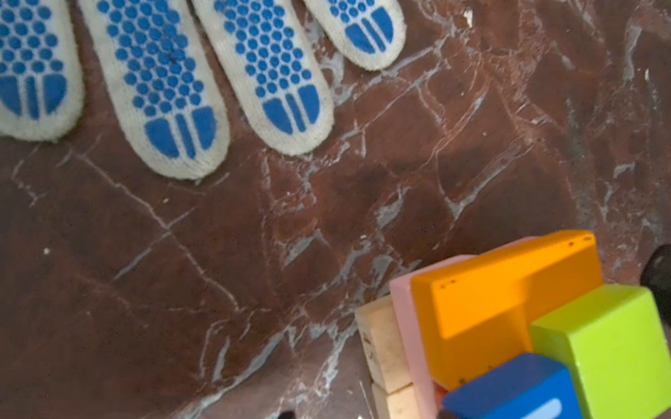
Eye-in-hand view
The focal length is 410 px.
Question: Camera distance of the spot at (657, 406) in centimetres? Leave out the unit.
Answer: 10.3

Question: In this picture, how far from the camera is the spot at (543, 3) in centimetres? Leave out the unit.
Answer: 17.6

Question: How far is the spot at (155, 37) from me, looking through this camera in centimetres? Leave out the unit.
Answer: 12.8

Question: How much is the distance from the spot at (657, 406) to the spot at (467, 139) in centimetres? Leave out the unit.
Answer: 10.0

